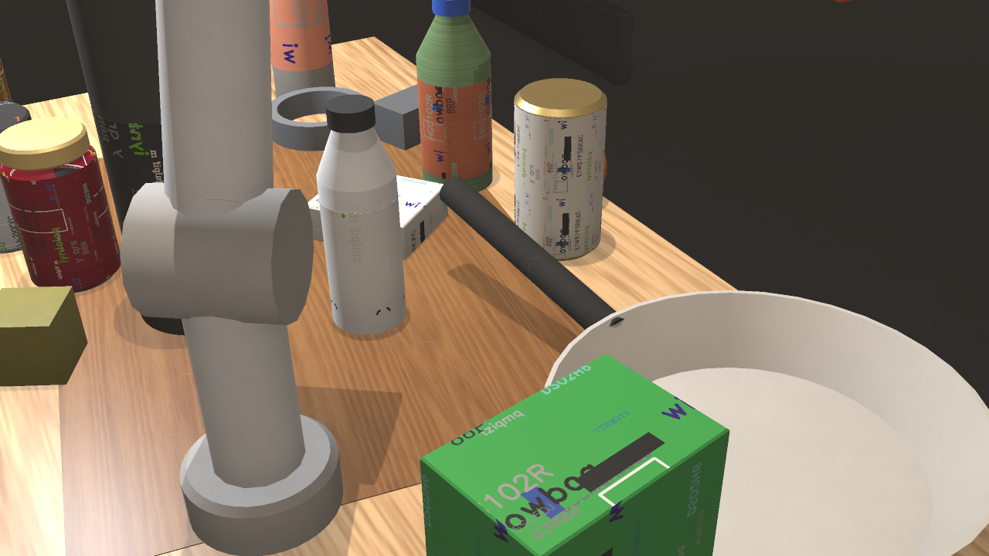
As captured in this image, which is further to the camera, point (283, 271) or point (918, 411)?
point (918, 411)

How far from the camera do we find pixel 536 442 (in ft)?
1.20

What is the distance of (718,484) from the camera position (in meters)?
0.38

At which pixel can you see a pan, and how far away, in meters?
(792, 406), 0.625 meters

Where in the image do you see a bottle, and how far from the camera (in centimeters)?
(360, 221), 65.4 centimeters

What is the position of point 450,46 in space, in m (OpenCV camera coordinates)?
(-0.034, -0.180, 0.809)

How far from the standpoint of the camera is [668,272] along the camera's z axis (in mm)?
764

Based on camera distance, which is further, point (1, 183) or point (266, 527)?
point (1, 183)

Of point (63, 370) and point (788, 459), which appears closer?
point (788, 459)

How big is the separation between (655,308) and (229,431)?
27.6 cm

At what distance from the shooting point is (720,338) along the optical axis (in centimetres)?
65.7

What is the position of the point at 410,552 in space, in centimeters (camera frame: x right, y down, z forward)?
(-4.3, 14.2, 53.7)

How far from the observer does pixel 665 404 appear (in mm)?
381

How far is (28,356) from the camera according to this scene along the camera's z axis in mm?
647

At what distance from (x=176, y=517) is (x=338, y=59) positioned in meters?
0.70

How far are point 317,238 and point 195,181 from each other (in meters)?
0.36

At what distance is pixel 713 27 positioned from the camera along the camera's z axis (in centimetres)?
337.3

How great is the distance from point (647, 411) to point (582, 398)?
0.080 feet

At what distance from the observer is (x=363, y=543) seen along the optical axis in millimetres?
543
